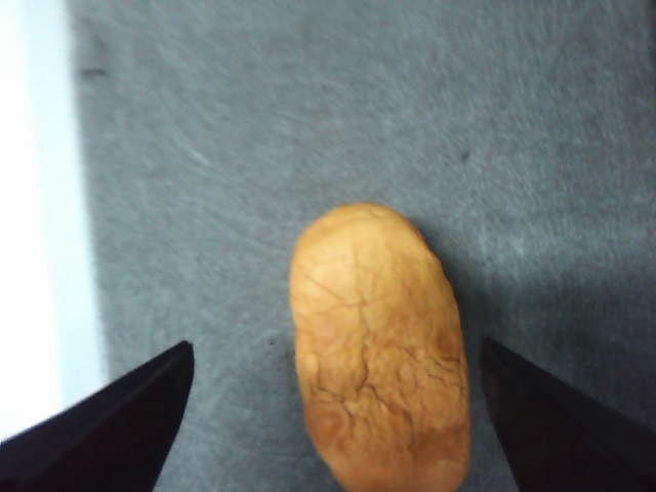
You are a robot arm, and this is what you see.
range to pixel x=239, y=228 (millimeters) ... 169
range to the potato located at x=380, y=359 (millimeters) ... 132
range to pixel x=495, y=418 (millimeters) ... 113
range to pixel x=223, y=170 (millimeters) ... 169
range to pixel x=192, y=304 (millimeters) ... 169
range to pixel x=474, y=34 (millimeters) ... 168
